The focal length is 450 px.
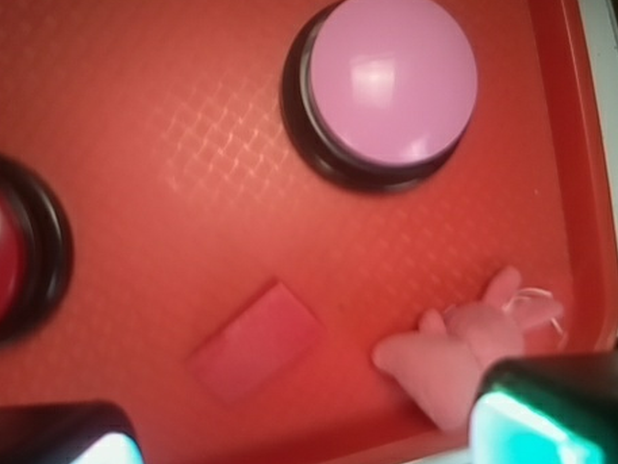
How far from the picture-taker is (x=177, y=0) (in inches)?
8.03

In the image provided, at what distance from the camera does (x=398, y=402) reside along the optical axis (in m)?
0.214

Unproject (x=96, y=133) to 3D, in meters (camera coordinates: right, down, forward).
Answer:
(-0.093, -0.044, 0.198)

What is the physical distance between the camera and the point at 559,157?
0.226 m

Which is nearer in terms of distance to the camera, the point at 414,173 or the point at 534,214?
the point at 414,173

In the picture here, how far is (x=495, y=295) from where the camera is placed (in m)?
0.210

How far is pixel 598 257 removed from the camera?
0.716 feet

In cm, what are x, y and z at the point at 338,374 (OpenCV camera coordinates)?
(1.4, 6.8, 21.0)

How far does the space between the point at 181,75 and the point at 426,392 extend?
0.579 ft

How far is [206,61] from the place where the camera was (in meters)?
0.205

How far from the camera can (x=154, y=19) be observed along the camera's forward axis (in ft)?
0.664

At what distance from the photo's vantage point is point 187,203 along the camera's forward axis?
0.202m

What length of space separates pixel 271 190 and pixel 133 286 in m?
0.076

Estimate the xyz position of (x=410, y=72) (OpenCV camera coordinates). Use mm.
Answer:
(40, -64, 180)

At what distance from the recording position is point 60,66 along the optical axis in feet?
0.643

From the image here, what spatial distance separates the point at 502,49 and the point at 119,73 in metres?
0.184

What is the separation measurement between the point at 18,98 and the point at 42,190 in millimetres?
45

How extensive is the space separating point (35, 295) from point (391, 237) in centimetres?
15.6

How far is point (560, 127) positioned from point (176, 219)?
0.637 feet
